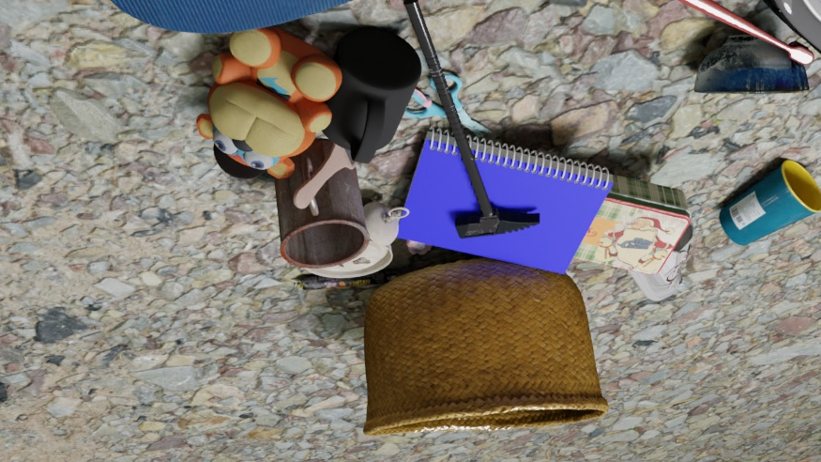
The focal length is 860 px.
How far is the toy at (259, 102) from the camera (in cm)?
76.8
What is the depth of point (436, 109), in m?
0.89
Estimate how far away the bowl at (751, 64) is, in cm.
89.1
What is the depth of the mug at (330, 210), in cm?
88.1
